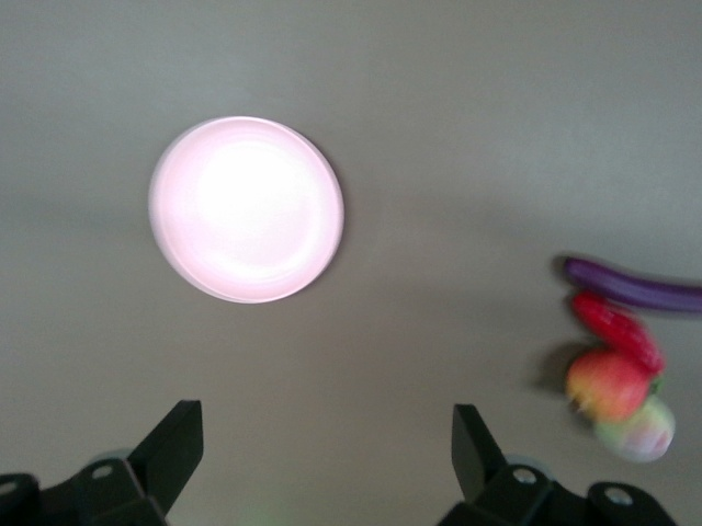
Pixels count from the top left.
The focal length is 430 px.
The gripper's remaining advance to be level with the pink plate at pixel (247, 205) is 31 cm.
Compared with the fingertips, the pink plate at pixel (247, 205) sits off to the side by 11 cm left.
